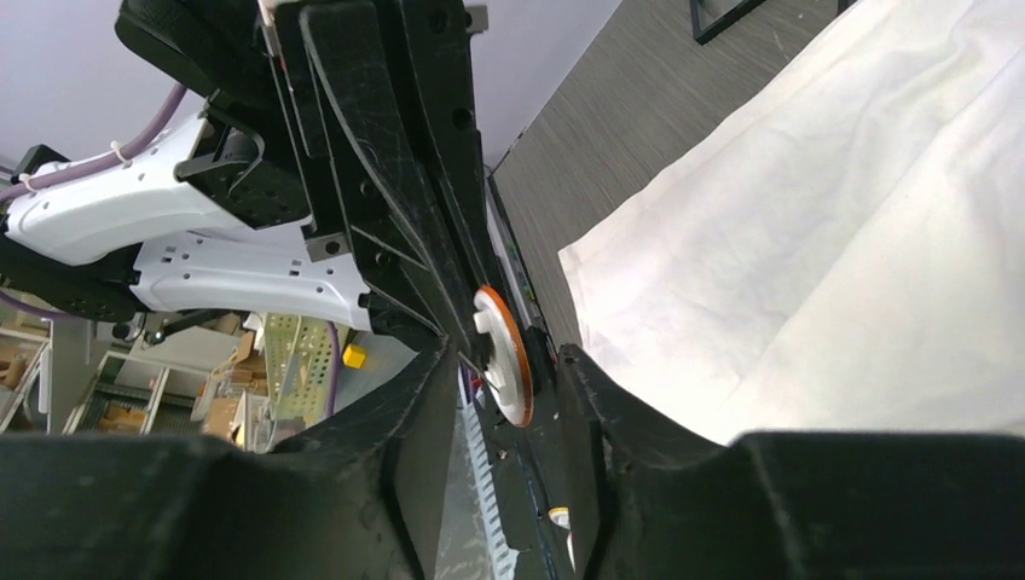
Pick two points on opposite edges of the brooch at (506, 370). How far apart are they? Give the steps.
Physical span ≈ 4.2 cm
Edges: (490, 286), (517, 426)
Span in pixels = sqrt((517 - 490)^2 + (426 - 286)^2) = 143 px
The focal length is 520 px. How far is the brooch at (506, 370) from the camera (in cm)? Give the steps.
Distance = focal length * physical span / span in pixels = 520 * 4.2 / 143 = 15.3 cm
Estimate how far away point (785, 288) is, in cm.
31.8
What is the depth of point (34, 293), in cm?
39.5
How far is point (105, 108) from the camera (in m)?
0.601
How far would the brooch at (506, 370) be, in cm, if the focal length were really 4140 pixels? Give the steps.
Distance = focal length * physical span / span in pixels = 4140 * 4.2 / 143 = 121.6 cm
